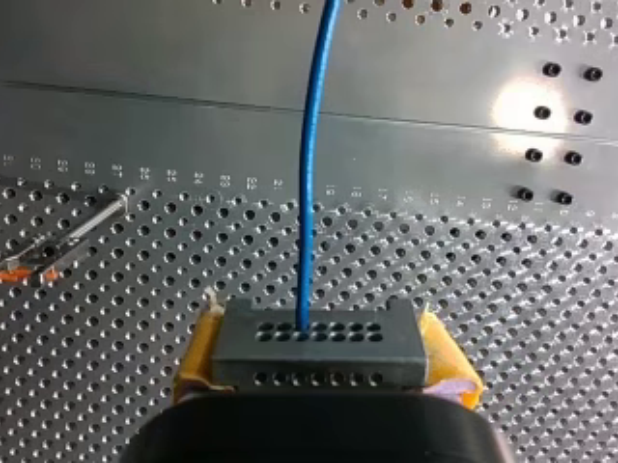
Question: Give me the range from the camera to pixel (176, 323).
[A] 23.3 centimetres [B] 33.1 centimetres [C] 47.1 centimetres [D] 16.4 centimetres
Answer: C

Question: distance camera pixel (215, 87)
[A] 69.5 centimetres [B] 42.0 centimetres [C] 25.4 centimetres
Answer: B

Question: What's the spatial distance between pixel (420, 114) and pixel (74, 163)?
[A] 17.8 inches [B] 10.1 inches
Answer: B

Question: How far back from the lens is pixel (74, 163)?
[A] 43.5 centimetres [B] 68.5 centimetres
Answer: A

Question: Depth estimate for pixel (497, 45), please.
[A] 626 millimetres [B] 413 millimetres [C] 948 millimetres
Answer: B

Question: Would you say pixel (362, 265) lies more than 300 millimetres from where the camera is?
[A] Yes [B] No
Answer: A

